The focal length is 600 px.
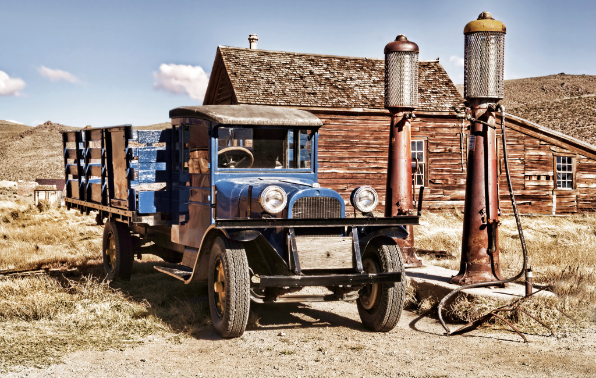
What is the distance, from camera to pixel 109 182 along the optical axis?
8.52 meters

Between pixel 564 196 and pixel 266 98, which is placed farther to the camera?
pixel 564 196

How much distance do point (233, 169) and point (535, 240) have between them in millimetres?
7926

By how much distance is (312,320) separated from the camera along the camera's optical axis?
6.70 metres

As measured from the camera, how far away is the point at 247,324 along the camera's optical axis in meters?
6.43

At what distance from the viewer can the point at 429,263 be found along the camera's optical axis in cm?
957

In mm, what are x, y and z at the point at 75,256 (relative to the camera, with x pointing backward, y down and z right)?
(-10891, 1227, -4018)

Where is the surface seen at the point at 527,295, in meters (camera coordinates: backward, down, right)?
(-6.38, 1.13, 2.43)

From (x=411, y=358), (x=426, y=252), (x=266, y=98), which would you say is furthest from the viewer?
(x=266, y=98)

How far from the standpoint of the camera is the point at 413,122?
718 inches

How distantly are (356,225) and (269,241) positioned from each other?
2.89ft

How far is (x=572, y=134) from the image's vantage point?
41.2 meters

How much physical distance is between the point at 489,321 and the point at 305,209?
7.75 ft

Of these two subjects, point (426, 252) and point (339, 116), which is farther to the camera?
point (339, 116)

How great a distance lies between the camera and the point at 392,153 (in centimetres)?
908

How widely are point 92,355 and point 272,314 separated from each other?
2298 millimetres

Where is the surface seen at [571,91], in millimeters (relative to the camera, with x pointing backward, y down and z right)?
(-74625, -12087, 33952)

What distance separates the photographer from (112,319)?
631 centimetres

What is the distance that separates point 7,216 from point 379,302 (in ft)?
42.2

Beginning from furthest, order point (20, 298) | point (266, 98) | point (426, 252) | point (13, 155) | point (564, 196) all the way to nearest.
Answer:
point (13, 155), point (564, 196), point (266, 98), point (426, 252), point (20, 298)

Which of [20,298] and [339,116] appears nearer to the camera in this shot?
[20,298]

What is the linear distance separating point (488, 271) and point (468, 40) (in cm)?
285

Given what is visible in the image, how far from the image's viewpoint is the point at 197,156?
275 inches
